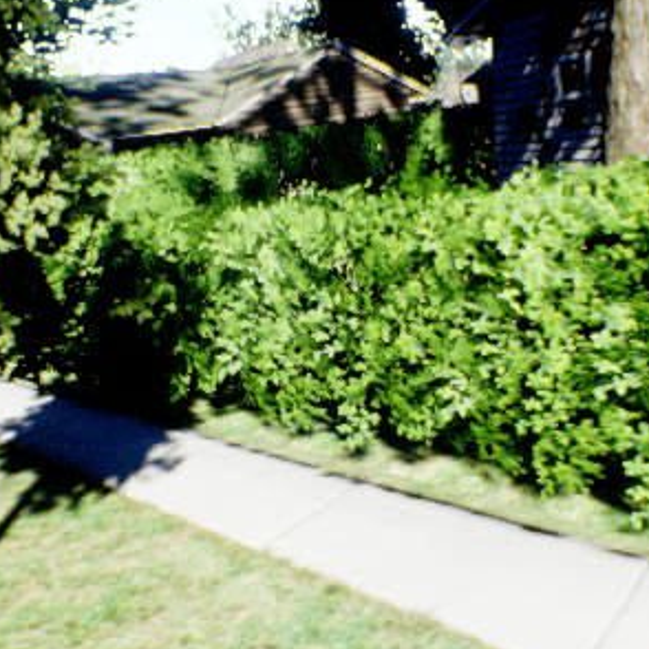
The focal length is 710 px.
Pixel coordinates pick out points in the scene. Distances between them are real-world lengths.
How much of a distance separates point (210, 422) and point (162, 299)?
70.9 inches

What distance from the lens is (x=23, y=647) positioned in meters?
4.13

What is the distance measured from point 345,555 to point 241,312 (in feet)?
10.1

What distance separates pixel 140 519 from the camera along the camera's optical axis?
217 inches

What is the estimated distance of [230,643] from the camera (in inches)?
156

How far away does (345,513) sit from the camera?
5239mm

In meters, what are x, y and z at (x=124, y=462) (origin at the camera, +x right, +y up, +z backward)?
(-1.94, -1.35, -6.67)

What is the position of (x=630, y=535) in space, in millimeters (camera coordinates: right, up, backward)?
(2023, -1420, -4707)

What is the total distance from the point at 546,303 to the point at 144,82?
78.7ft

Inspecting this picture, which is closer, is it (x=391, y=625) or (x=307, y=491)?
(x=391, y=625)

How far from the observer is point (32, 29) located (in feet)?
13.3

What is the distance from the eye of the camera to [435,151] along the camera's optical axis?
872 inches

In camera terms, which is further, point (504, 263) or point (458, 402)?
point (458, 402)

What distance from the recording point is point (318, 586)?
14.4ft

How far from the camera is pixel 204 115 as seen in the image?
23038mm

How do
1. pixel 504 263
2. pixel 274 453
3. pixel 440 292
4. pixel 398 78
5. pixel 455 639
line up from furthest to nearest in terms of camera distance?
pixel 398 78
pixel 274 453
pixel 440 292
pixel 504 263
pixel 455 639

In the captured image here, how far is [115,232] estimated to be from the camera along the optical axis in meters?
8.24

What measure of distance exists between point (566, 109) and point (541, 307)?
14.9 metres

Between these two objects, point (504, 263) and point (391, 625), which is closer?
point (391, 625)

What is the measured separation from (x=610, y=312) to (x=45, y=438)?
5881 millimetres

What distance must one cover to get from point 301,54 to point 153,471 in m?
23.5

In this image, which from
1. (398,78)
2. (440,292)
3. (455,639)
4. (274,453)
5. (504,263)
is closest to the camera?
(455,639)

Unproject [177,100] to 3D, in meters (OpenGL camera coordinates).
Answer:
(-5.02, 7.47, -24.27)
